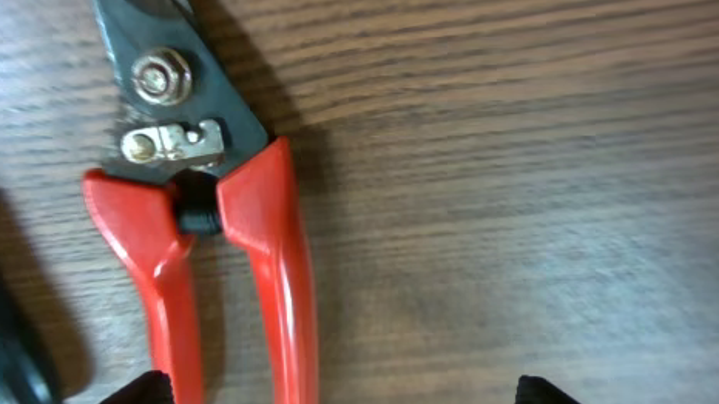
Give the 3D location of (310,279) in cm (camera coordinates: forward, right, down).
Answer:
(12.7, -1.2, 2.0)

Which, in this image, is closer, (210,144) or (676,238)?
(210,144)

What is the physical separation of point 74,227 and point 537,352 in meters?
0.138

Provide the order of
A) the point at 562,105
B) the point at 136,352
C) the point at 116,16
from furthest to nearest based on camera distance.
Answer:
the point at 136,352
the point at 562,105
the point at 116,16

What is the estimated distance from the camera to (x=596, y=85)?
0.404 ft

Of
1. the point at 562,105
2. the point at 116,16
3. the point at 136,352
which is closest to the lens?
the point at 116,16

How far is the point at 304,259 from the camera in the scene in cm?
12.4

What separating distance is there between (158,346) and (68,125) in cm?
6.0

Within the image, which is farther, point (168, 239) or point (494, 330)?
point (494, 330)

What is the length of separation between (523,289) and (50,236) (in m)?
0.133

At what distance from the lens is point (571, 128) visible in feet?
0.416

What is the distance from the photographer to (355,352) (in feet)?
0.494

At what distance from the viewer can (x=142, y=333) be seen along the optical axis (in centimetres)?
14.6

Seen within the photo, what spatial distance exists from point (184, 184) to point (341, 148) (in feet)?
0.129

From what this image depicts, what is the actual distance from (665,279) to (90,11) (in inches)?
6.54

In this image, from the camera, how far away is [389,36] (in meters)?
0.117

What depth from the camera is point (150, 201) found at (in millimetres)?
116

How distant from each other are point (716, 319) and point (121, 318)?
176 millimetres

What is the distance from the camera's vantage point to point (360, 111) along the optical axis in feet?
0.404

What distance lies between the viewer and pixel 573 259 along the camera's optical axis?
14.1 cm

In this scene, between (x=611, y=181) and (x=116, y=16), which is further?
(x=611, y=181)

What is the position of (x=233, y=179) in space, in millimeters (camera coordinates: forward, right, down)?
(115, -29, -5)

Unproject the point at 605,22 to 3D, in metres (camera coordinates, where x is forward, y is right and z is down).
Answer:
(0.118, 0.057, -0.042)
